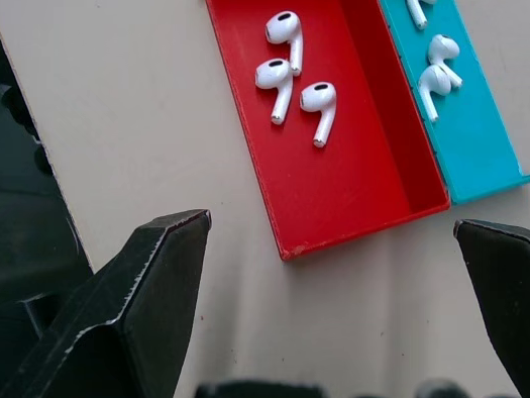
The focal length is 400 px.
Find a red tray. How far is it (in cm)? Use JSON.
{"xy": [374, 181], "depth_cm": 19.8}
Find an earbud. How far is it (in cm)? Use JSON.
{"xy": [284, 25], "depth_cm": 19.2}
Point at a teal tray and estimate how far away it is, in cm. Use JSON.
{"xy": [469, 138], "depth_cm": 21.8}
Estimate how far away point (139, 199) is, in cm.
17.1
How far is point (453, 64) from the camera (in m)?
0.226
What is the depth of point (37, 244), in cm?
32.7
